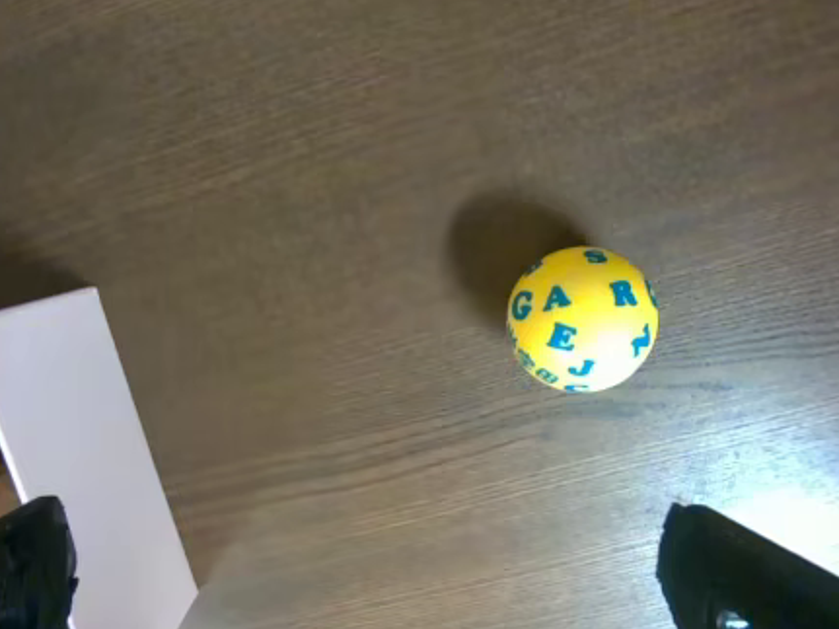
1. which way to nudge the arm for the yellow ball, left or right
Right
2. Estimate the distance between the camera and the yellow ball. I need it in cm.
Approximately 26 cm
